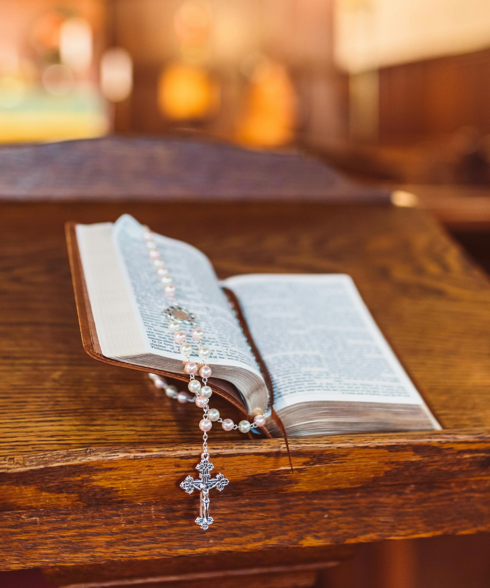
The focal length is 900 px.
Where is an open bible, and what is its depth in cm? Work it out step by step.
Pixel: (244, 334)
Opposite edges: (73, 264), (437, 423)
Size in pixels = sqrt((437 - 73)^2 + (423 - 264)^2) = 397 px
True size: about 27.0 cm
Depth = focal length * true size / size in pixels = 900 * 27.0 / 397 = 61.2 cm
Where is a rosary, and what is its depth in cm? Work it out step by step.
Pixel: (194, 386)
Opposite edges: (145, 227), (211, 521)
Size in pixels = sqrt((211 - 145)^2 + (521 - 227)^2) = 301 px
True size: about 18.5 cm
Depth = focal length * true size / size in pixels = 900 * 18.5 / 301 = 55.3 cm
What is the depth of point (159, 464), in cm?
53.1
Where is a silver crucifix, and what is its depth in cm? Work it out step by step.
Pixel: (204, 489)
Opposite edges: (204, 530), (205, 453)
Size in pixels = sqrt((205 - 204)^2 + (530 - 453)^2) = 77 px
True size: about 4.6 cm
Depth = focal length * true size / size in pixels = 900 * 4.6 / 77 = 53.8 cm
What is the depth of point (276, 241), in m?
0.880
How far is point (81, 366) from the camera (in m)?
0.620
